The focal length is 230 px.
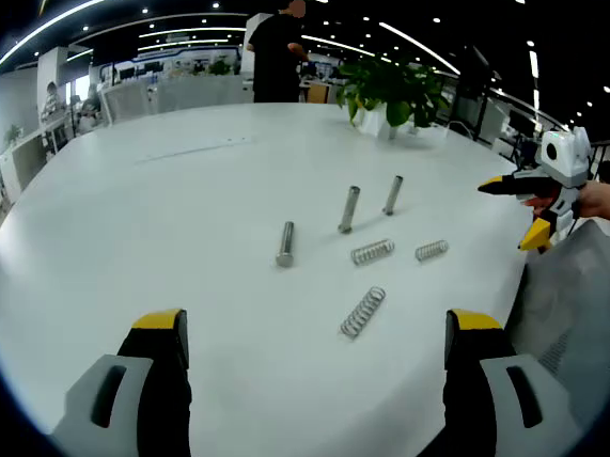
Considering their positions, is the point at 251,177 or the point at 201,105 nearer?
the point at 251,177

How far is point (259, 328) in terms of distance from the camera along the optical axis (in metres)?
0.166

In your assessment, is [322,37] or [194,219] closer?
[194,219]

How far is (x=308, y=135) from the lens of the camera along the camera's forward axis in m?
0.592

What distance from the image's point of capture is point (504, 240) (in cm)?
29.8

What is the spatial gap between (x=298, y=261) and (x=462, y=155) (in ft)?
3.036

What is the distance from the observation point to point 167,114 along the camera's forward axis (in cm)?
77.8

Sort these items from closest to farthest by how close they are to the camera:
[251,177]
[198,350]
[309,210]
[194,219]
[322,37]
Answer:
[198,350]
[194,219]
[309,210]
[251,177]
[322,37]

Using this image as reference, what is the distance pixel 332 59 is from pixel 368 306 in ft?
21.556

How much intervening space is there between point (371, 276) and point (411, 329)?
0.232 feet

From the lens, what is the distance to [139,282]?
0.175 m

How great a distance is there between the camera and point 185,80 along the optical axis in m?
0.765

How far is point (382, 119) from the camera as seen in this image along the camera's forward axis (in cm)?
62.5

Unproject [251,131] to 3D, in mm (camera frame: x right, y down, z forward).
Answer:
(-150, -267, 577)

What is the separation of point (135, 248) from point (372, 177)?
0.405 m

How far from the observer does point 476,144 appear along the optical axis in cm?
121.5

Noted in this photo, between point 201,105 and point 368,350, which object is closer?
point 368,350

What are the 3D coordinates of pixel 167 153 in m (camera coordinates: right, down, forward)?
(-0.313, -0.165, 0.422)

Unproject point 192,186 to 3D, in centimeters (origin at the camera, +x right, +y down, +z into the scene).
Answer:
(-17.7, -6.5, 32.2)

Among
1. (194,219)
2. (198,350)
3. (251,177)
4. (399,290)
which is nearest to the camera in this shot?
(198,350)

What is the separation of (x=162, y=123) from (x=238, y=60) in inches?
209.08

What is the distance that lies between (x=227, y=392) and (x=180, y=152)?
469 mm

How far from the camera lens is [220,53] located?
13.243 ft
